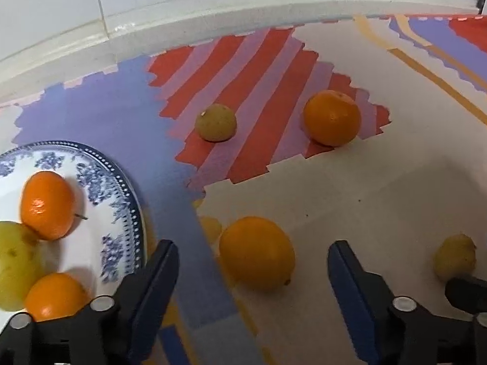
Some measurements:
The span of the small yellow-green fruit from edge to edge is 2.9 centimetres.
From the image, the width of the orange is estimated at 3.8 centimetres.
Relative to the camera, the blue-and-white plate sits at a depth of 17.9 centimetres.
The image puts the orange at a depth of 13.1 centimetres.
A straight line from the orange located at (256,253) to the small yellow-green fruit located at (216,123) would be 10.5 centimetres long.
